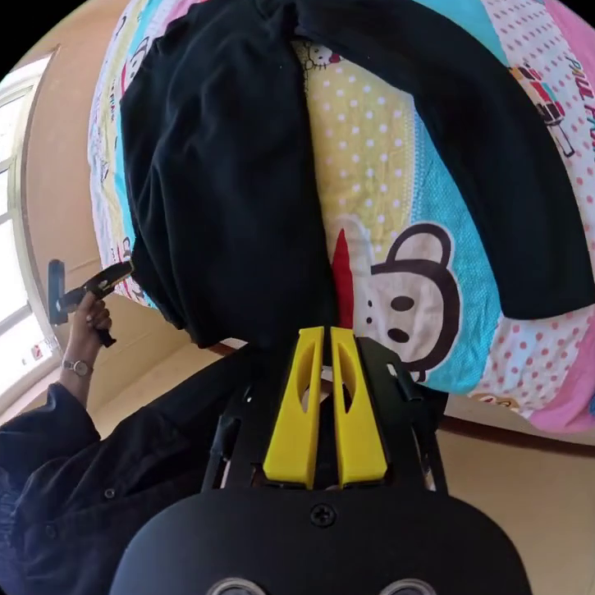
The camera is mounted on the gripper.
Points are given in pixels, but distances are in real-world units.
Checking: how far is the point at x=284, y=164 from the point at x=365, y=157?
9 cm.
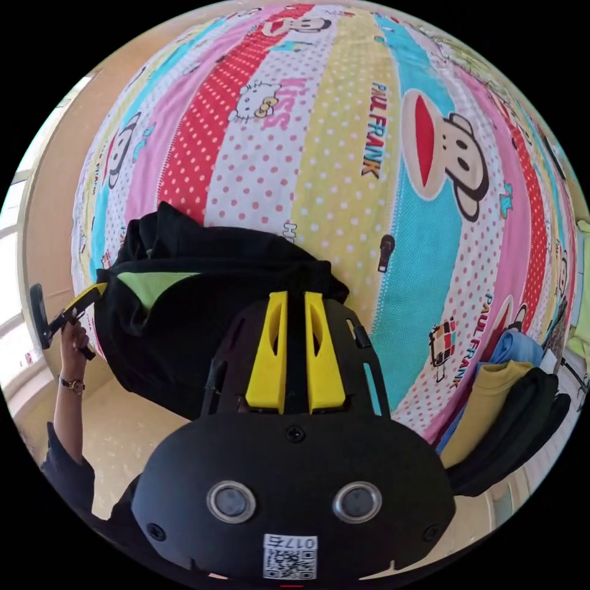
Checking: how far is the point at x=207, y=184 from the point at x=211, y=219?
5 cm.
